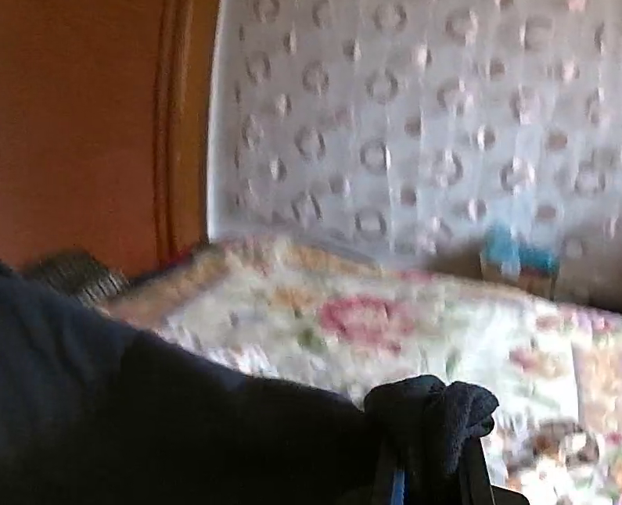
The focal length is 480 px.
Is it point x=439, y=248 or point x=350, y=367 that's farther from the camera?
Point x=439, y=248.

Is it point x=371, y=293 or point x=213, y=130 that's farther from the camera?
Point x=213, y=130.

What's the range from the camera to point x=135, y=261?
4.7ft, roughly.

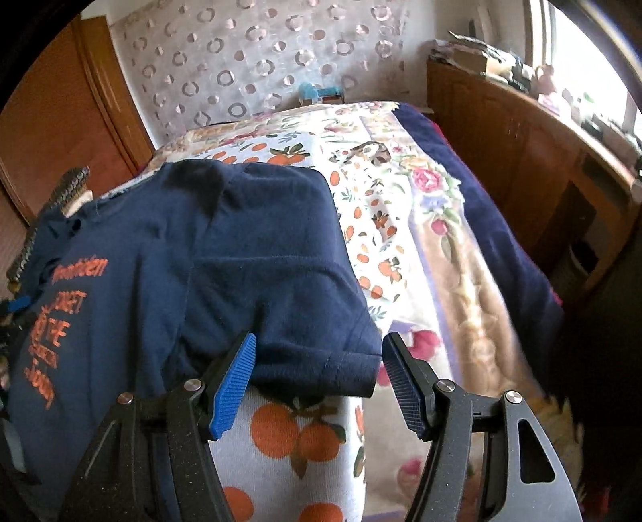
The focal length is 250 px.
Is it point x=471, y=162 or point x=334, y=105 that's farther from the camera?
Point x=471, y=162.

Is it point x=361, y=333 or point x=255, y=226 that's farther from the camera?
Point x=255, y=226.

What's the range from the camera to point x=511, y=288?
1.0ft, roughly.

